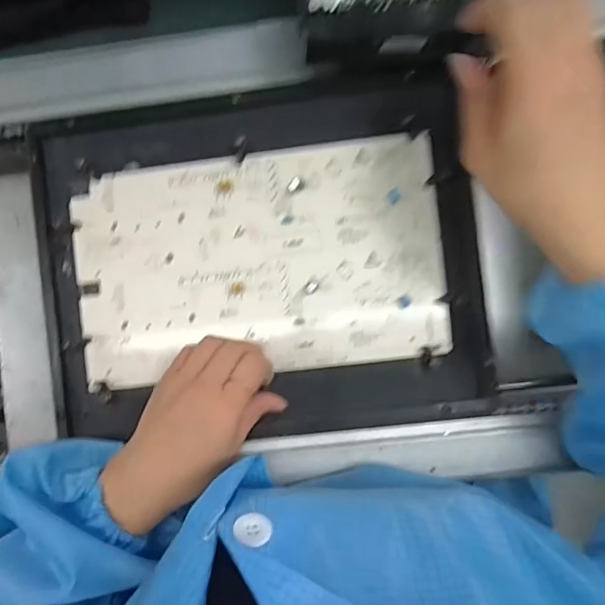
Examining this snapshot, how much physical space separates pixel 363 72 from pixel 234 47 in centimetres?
10.3

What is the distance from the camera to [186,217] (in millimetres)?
400

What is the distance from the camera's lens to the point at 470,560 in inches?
9.04

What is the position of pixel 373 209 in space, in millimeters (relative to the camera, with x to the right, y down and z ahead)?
(54, -71, 403)

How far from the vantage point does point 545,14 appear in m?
0.273

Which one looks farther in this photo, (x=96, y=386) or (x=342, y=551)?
(x=96, y=386)

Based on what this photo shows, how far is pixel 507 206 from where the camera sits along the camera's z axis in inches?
11.75

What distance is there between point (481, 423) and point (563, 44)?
25.3 centimetres

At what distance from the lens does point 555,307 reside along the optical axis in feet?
1.007

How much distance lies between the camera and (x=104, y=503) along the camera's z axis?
303 mm

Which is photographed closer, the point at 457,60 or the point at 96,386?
the point at 457,60

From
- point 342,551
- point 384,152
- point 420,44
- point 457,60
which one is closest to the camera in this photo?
point 342,551

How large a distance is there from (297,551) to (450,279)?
242mm

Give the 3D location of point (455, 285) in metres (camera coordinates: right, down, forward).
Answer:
(0.117, -0.012, 0.395)

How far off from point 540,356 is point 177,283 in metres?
0.335

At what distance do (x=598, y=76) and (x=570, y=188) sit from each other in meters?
0.059

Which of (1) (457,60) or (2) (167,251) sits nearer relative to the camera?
(1) (457,60)

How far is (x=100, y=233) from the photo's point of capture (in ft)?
1.298

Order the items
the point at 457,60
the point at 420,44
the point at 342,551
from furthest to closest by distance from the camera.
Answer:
the point at 420,44 → the point at 457,60 → the point at 342,551

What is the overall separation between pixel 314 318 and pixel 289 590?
220 mm

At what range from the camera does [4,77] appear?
406 mm

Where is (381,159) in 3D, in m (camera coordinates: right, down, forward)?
(0.060, -0.111, 0.406)

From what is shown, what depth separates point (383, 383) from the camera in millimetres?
394
